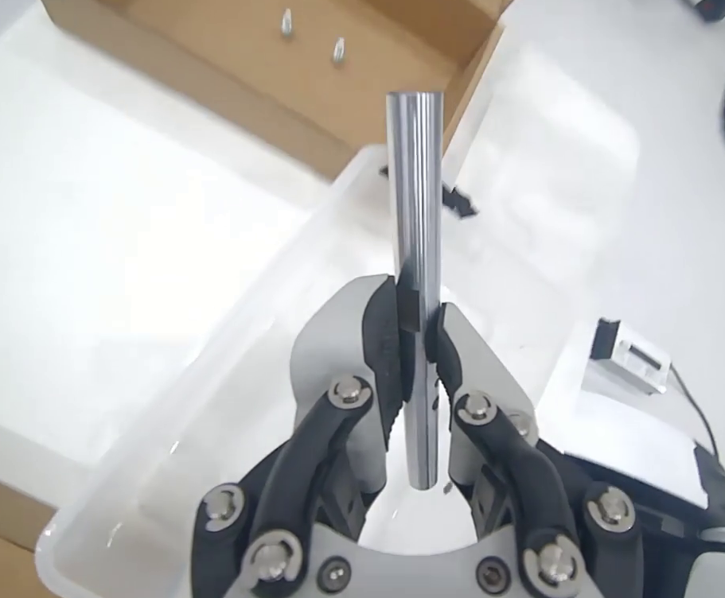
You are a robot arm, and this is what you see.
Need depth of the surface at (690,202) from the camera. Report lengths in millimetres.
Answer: 1381
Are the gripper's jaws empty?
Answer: No, they are holding something.
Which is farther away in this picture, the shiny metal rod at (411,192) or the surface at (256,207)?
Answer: surface at (256,207)
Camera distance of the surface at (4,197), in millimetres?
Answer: 287
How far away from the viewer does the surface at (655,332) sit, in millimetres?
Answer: 1200
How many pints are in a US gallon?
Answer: There are 8 pints in a US gallon.
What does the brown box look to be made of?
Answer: Cardboard
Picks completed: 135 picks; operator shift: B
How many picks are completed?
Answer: 135 picks
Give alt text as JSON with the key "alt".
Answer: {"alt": "A robot gripper holds a shiny metal rod above a translucent bin, with a cardboard box nearby."}
